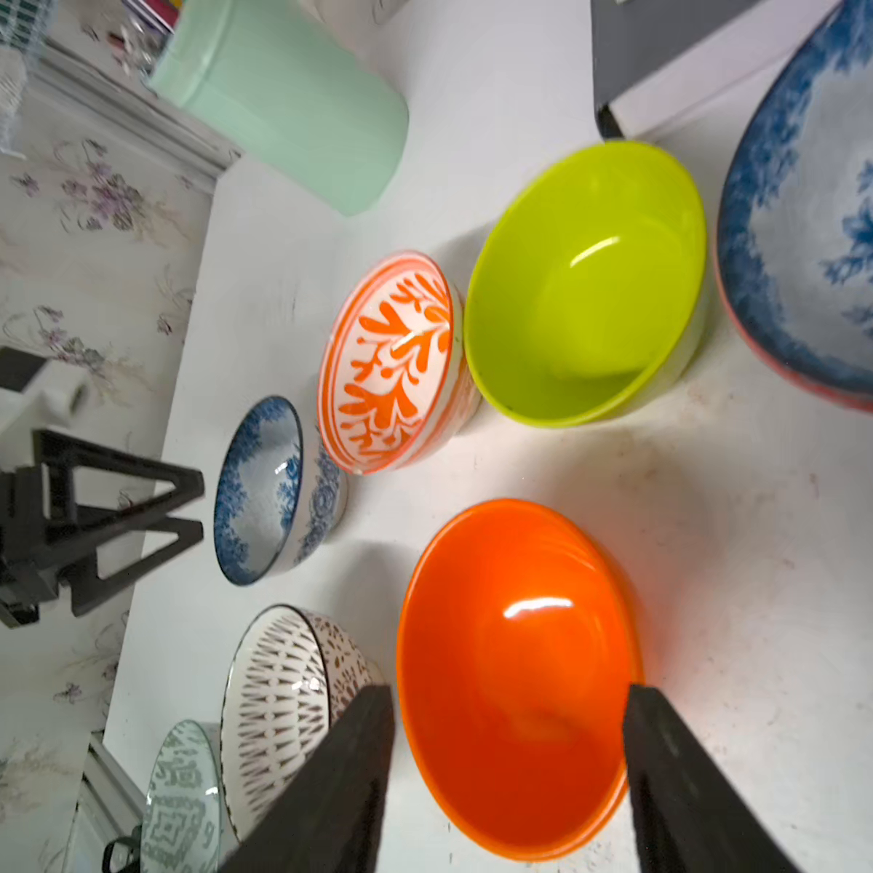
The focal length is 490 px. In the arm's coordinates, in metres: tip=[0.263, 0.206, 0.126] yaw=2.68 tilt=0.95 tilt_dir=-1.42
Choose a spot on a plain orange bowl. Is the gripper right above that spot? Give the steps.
Plain orange bowl: at (516, 628)
Where the gripper would land: (639, 668)
Gap right in the picture: about -0.075 m
Gap up in the picture: about 0.003 m
Picture right, in the arm's axes = (cos(yaw), sin(yaw)) = (cos(2.68), sin(2.68)) = (-0.895, 0.445)
Picture up, in the arm's axes = (-sin(yaw), cos(yaw)) = (-0.445, -0.895)
Move = gap right * picture right + gap up * picture up = -0.075 * (-0.895, 0.445) + 0.003 * (-0.445, -0.895) = (0.066, -0.036) m
Goal = tip + move = (0.263, 0.206) + (0.066, -0.036) = (0.329, 0.170) m
Distance to move = sqrt(0.066^2 + (-0.036)^2) = 0.075 m
Lined up (within 0.02 m)? 0.075 >= 0.02, so no
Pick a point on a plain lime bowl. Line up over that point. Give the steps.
Plain lime bowl: at (584, 301)
Where the gripper would land: (639, 668)
Gap right in the picture: about -0.037 m
Gap up in the picture: about 0.144 m
Picture right, in the arm's axes = (cos(yaw), sin(yaw)) = (cos(2.68), sin(2.68)) = (-0.895, 0.445)
Picture up, in the arm's axes = (-sin(yaw), cos(yaw)) = (-0.445, -0.895)
Move = gap right * picture right + gap up * picture up = -0.037 * (-0.895, 0.445) + 0.144 * (-0.445, -0.895) = (-0.031, -0.145) m
Goal = tip + move = (0.263, 0.206) + (-0.031, -0.145) = (0.232, 0.061) m
Distance to move = sqrt((-0.031)^2 + (-0.145)^2) = 0.148 m
Already lined up (within 0.02 m)? 0.148 >= 0.02, so no
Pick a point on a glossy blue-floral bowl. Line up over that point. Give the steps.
Glossy blue-floral bowl: at (273, 501)
Where the gripper would land: (639, 668)
Gap right in the picture: about -0.303 m
Gap up in the picture: about 0.074 m
Picture right, in the arm's axes = (cos(yaw), sin(yaw)) = (cos(2.68), sin(2.68)) = (-0.895, 0.445)
Picture up, in the arm's axes = (-sin(yaw), cos(yaw)) = (-0.445, -0.895)
Move = gap right * picture right + gap up * picture up = -0.303 * (-0.895, 0.445) + 0.074 * (-0.445, -0.895) = (0.238, -0.201) m
Goal = tip + move = (0.263, 0.206) + (0.238, -0.201) = (0.501, 0.005) m
Distance to move = sqrt(0.238^2 + (-0.201)^2) = 0.312 m
Already lined up (within 0.02 m)? 0.312 >= 0.02, so no
